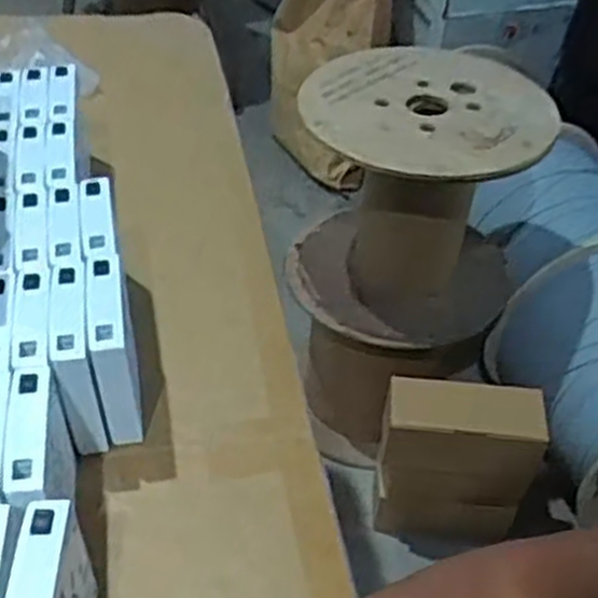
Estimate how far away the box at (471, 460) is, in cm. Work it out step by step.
Opposite edges: (377, 458), (543, 458)
Actual size ≈ 24.8 cm
Apparent size = 543 - 377 = 166 px
Focal length ≈ 840 px
Depth = focal length * actual size / apparent size = 840 * 24.8 / 166 = 125.5 cm
